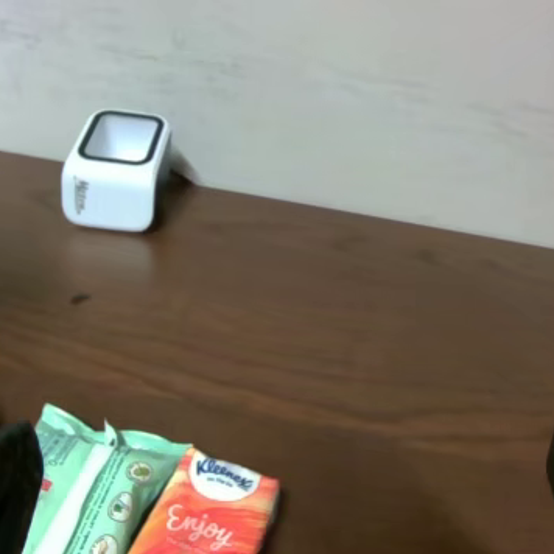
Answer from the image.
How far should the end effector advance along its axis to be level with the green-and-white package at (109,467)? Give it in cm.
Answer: Approximately 10.4cm.
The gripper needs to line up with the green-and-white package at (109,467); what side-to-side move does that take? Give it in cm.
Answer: Around 8.3cm to the left.
